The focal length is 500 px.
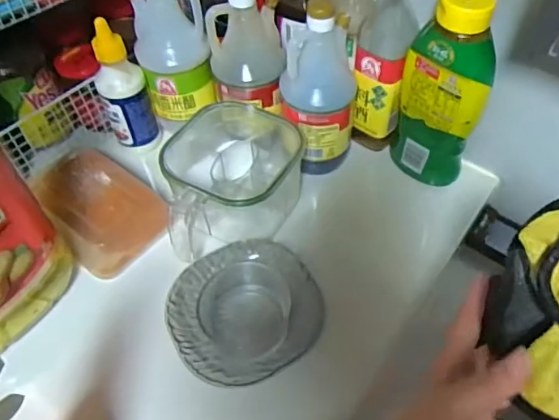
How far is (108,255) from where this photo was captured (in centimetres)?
56.6

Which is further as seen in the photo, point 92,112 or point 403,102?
point 92,112

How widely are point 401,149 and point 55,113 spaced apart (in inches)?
16.64

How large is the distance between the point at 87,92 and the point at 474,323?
0.512m

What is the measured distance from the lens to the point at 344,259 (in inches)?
22.19

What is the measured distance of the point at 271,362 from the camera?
1.633ft

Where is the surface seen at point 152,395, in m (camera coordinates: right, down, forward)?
(-0.110, 0.163, 0.462)

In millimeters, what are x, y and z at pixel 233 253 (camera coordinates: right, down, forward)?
(-49, 47, 561)

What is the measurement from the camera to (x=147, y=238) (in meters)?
0.590

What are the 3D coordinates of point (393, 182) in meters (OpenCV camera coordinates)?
(0.161, -0.039, 0.690)

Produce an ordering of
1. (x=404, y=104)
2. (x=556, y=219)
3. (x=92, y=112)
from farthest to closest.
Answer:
(x=92, y=112), (x=404, y=104), (x=556, y=219)

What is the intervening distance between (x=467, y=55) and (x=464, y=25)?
0.032 metres

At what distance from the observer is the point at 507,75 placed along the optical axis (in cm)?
58.8

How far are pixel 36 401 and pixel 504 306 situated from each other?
0.532 metres

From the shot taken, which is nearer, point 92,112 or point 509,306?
point 509,306

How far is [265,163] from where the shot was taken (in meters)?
0.626

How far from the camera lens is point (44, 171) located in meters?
0.640

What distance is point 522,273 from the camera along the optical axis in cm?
32.9

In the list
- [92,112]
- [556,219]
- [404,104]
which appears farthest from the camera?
[92,112]

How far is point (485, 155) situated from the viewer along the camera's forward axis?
2.069 feet

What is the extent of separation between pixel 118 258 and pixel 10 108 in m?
0.241

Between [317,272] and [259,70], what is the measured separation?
0.785 ft
